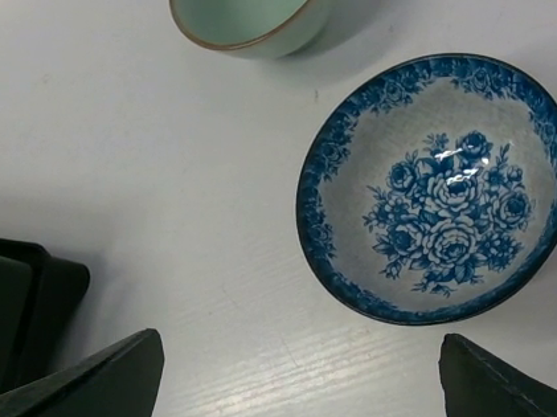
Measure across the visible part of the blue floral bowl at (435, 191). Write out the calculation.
Real span ≈ 11.6 cm
Opposite edges: (436, 56), (436, 322)
Span in the image = 322 - 56 = 266 px
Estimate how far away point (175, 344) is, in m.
0.355
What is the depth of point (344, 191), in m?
0.260
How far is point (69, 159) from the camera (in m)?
0.433
